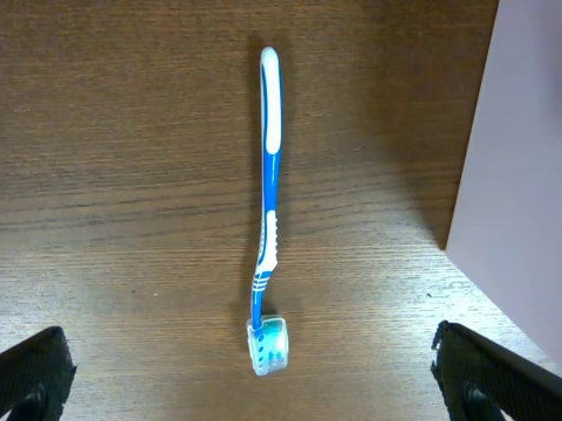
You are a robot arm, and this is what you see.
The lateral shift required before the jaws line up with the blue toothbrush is 0.2 inches to the right.
